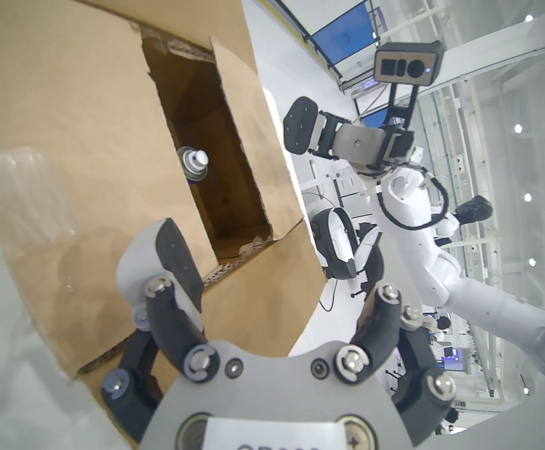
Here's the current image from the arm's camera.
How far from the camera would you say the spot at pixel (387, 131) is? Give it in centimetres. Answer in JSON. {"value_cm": 20.4}
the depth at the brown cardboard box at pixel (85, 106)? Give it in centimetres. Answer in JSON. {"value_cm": 11.6}
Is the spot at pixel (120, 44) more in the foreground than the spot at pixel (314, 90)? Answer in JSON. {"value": true}
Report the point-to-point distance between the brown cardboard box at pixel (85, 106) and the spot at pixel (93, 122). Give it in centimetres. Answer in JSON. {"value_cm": 1.0}
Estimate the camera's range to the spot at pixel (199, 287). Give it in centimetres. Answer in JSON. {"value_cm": 11.1}
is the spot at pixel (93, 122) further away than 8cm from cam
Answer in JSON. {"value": true}
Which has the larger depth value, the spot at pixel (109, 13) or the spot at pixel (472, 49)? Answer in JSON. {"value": "spot at pixel (472, 49)"}
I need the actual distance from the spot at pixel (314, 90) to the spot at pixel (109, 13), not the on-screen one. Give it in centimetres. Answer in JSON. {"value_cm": 363.6}
